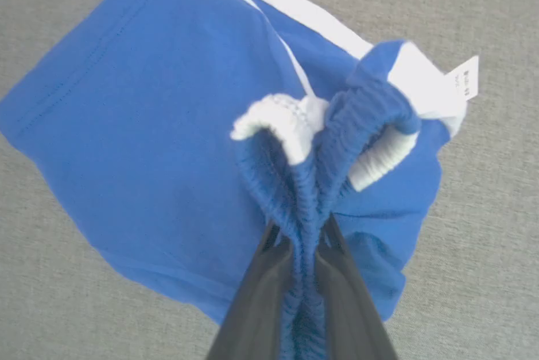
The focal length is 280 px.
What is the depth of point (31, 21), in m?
0.168
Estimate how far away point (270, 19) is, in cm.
15.2
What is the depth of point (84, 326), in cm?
17.1
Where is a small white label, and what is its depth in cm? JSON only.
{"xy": [467, 78], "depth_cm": 15.6}
